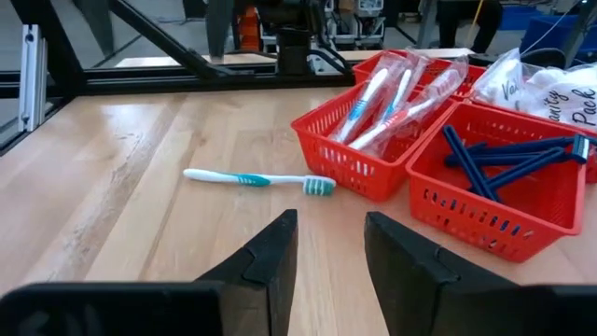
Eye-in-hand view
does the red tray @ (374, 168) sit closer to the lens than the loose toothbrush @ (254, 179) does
Yes

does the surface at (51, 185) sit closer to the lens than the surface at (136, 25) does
Yes

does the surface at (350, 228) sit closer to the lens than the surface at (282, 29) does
Yes

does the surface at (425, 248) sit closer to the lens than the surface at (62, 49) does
Yes

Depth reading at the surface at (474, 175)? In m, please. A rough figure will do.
About 0.26 m from the camera.

